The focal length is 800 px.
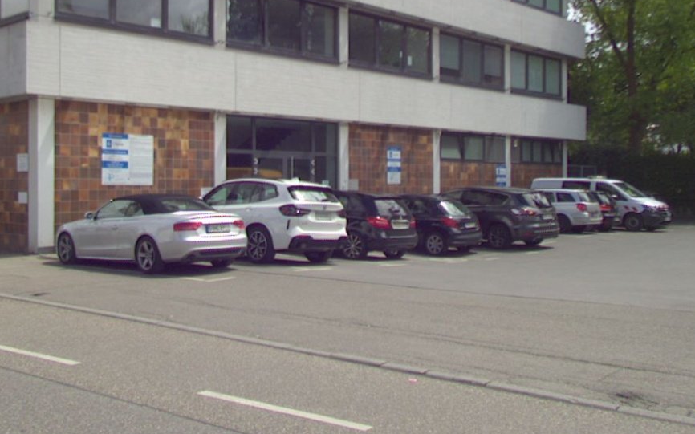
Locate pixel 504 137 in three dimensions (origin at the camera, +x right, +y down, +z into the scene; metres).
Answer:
(6.29, -3.15, 33.24)

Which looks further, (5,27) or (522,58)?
(522,58)

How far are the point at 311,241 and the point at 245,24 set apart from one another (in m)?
16.0

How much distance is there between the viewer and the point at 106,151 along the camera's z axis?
725 inches

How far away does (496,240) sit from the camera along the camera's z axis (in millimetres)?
22123

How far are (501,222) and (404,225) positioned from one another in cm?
446

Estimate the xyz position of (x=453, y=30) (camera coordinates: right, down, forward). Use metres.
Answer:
(3.88, -6.71, 29.86)

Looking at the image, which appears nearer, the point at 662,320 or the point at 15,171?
the point at 662,320

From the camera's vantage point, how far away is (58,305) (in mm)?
10406

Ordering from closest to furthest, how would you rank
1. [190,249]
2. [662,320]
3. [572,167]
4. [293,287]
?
[662,320], [293,287], [190,249], [572,167]

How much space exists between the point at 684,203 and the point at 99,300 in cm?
3389

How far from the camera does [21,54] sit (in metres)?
16.1

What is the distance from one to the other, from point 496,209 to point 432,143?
24.6 ft

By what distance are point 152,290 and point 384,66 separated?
66.1ft

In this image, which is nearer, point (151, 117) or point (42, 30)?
point (42, 30)

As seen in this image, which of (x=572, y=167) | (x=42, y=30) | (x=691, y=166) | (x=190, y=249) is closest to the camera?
(x=190, y=249)

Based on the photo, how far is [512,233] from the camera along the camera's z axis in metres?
21.7

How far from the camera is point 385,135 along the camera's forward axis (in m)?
27.0

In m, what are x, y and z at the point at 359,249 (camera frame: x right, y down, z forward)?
(0.25, 0.70, 17.91)

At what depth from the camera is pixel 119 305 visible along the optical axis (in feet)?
33.9

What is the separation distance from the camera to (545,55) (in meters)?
36.0

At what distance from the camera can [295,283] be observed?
12.6 metres

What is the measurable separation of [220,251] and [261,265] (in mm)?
2008
